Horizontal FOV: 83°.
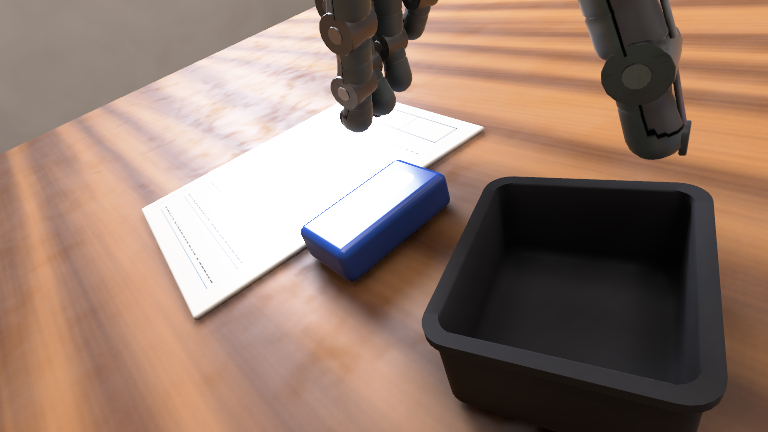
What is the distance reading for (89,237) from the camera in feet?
1.229

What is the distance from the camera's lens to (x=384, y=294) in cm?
23.1

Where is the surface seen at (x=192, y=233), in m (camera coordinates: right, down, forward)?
(-0.142, 0.013, 0.325)

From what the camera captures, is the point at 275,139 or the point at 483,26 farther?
the point at 483,26

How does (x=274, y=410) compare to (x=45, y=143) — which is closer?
(x=274, y=410)

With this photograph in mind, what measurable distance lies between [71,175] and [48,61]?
5.578 ft

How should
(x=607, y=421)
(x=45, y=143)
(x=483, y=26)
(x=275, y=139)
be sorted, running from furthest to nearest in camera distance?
(x=45, y=143) → (x=483, y=26) → (x=275, y=139) → (x=607, y=421)

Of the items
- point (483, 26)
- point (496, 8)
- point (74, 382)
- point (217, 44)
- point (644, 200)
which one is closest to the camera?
point (644, 200)

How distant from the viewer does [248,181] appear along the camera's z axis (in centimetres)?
36.8

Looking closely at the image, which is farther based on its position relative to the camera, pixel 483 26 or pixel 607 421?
pixel 483 26

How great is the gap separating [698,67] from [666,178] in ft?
0.474

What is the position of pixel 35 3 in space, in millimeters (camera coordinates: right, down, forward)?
(-1345, -820, 1695)

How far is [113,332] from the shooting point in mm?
266

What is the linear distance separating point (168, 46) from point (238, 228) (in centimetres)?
210.3

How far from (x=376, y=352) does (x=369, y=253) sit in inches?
2.22

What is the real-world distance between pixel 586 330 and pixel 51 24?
2252mm

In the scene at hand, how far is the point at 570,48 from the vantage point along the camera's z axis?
1.362 feet

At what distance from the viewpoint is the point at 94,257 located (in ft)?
1.132

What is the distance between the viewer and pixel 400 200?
0.251 metres

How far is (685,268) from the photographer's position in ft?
0.551

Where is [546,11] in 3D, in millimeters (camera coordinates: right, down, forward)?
(192, -241, 518)

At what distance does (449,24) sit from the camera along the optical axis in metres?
0.582

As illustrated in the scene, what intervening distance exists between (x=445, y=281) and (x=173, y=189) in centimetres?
32.8
